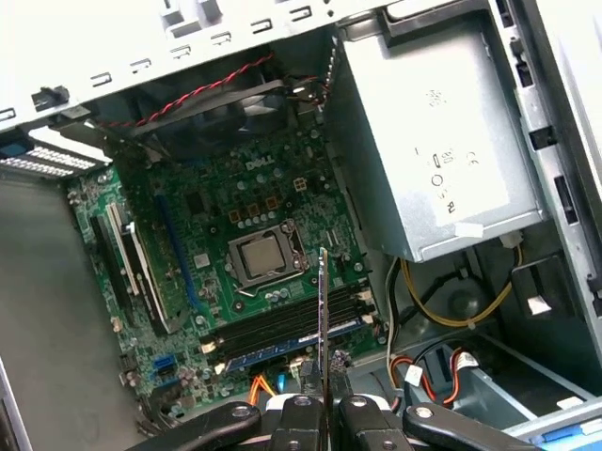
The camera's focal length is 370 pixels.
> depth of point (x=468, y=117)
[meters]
approximately 0.209 m
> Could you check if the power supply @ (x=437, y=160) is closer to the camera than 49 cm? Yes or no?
yes
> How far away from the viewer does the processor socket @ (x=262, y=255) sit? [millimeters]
approximately 345 mm
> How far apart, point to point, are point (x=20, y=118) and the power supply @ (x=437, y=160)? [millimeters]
approximately 225 mm
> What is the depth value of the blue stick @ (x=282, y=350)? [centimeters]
approximately 32.3 cm
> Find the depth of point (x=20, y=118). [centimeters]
approximately 19.3 cm
